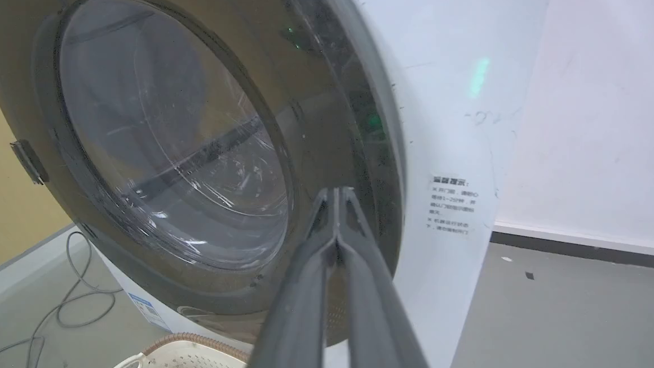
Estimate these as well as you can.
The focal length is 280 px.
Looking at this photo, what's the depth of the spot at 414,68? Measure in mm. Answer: 158mm
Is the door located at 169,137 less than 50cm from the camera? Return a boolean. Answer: true
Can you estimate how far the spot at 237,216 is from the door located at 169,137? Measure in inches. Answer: 5.0in
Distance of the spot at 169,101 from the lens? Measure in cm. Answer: 30.2cm
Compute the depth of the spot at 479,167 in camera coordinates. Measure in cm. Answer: 17.3cm
